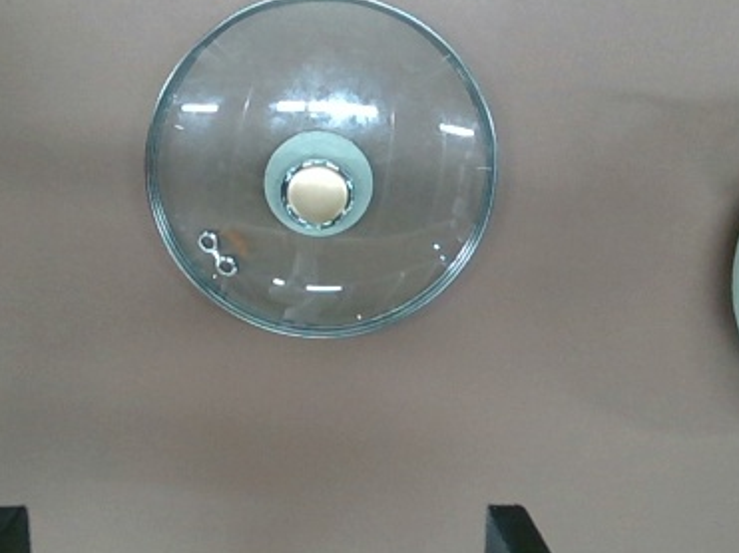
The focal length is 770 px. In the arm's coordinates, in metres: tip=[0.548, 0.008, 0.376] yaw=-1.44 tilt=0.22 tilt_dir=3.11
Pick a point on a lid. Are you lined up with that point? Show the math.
Lid: at (323, 152)
Going straight down, the gripper lands at: (310, 174)
Offset right in the picture ≈ 0.008 m
Offset up in the picture ≈ 0.010 m
Picture right, in the arm's axes = (cos(yaw), sin(yaw)) = (cos(-1.44), sin(-1.44)) = (0.130, -0.991)
Picture up, in the arm's axes = (-sin(yaw), cos(yaw)) = (0.991, 0.130)
Move = offset right × picture right + offset up × picture up = 0.008 × (0.130, -0.991) + 0.010 × (0.991, 0.130) = (0.011, -0.007) m
Target = tip + move = (0.548, 0.008) + (0.011, -0.007) = (0.559, 0.001) m
Length of the move = √(0.011² + (-0.007)²) = 0.013 m
Lined up (within 0.02 m)? 0.013 < 0.02, so yes
